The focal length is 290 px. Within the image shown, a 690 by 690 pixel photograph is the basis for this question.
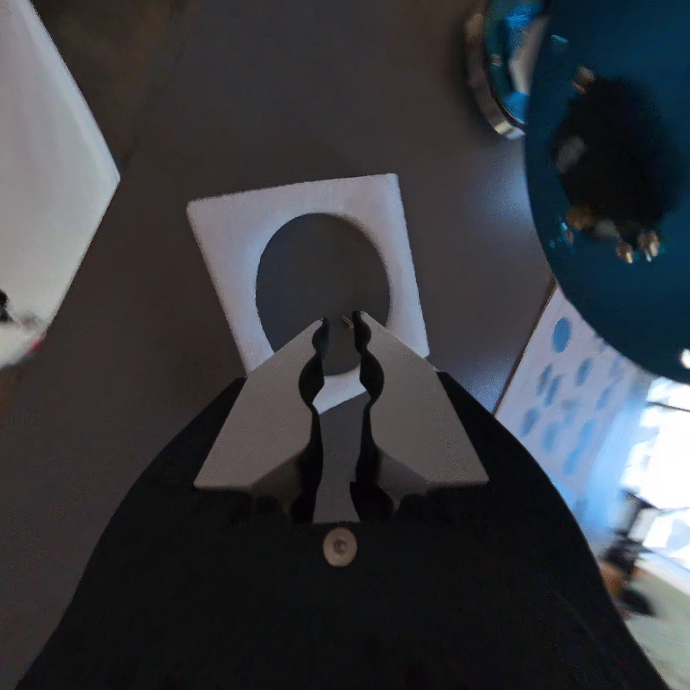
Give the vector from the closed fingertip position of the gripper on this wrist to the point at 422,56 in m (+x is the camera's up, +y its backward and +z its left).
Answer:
(0.173, -0.034, -0.052)

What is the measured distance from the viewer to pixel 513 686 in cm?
3.7

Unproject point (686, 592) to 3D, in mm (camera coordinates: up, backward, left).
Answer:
(-1560, -1822, -2150)

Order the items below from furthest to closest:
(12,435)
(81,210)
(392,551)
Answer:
1. (81,210)
2. (12,435)
3. (392,551)

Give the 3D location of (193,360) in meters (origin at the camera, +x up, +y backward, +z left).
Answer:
(-0.008, -0.140, 0.073)

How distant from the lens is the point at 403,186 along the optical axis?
0.19 meters

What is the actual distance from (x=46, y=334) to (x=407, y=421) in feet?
0.46

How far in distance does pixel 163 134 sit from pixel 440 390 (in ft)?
0.51

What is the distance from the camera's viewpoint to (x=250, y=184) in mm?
144

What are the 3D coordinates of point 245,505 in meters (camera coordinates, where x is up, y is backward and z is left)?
(-0.034, -0.062, 0.021)

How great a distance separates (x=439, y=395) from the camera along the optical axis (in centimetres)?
8.7

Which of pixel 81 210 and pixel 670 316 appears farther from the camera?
pixel 81 210

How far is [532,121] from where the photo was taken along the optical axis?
0.11 m

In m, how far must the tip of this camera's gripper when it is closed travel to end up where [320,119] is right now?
0.11

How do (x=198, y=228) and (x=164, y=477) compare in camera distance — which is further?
(x=198, y=228)

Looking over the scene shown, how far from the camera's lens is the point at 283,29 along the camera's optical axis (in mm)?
144

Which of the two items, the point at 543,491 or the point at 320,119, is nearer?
the point at 543,491

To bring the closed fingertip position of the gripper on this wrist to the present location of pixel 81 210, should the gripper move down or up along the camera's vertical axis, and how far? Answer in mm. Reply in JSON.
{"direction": "up", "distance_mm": 51}

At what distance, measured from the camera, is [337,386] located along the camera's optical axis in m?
0.18

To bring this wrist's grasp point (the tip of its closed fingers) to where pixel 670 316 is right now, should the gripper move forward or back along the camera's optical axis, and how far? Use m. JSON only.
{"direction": "back", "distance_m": 0.067}

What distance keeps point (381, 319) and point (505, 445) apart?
5.06 inches

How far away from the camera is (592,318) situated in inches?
4.74

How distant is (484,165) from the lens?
228 millimetres

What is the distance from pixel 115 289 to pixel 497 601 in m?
0.16

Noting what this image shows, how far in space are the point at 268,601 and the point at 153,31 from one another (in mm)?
1522

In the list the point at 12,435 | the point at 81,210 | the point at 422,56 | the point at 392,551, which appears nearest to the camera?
the point at 392,551

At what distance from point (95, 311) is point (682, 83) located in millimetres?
187
